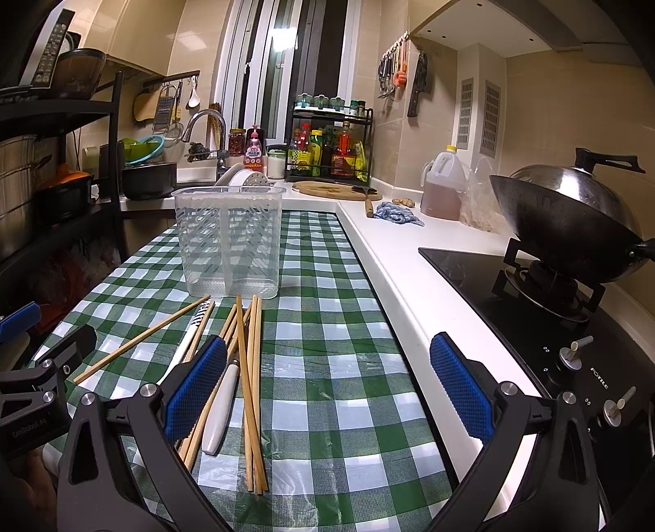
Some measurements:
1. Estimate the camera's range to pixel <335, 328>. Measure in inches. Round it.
12
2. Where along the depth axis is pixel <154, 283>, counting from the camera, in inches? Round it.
14
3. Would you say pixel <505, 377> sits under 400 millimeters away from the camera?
Yes
